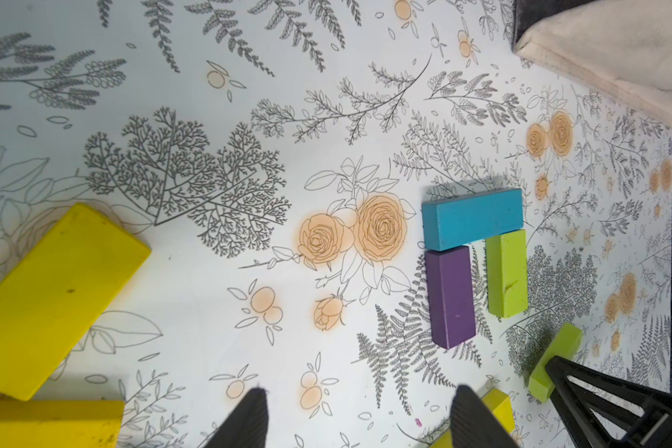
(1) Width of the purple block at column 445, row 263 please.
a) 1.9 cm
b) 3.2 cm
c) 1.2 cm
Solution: b) 3.2 cm
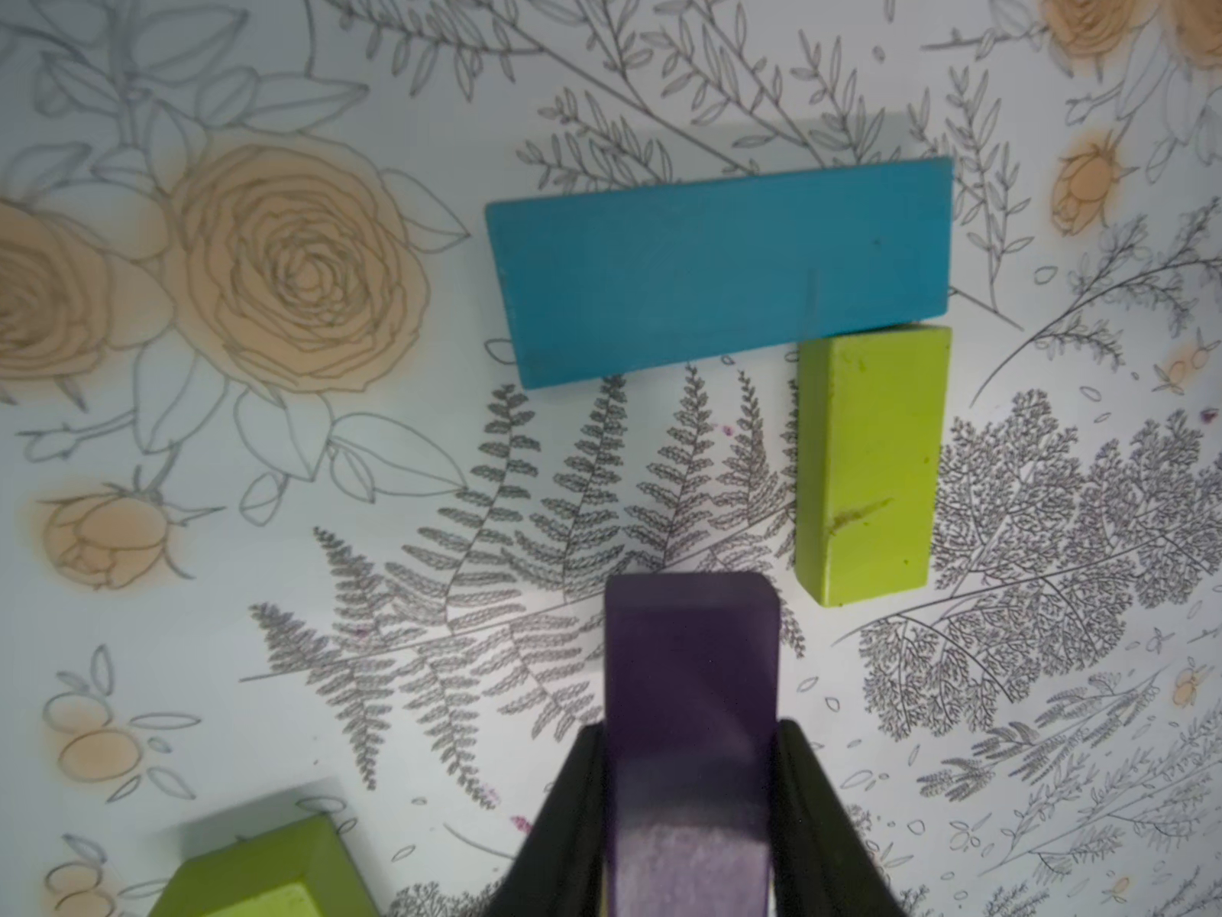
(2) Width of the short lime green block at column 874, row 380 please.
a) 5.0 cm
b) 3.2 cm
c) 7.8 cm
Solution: b) 3.2 cm
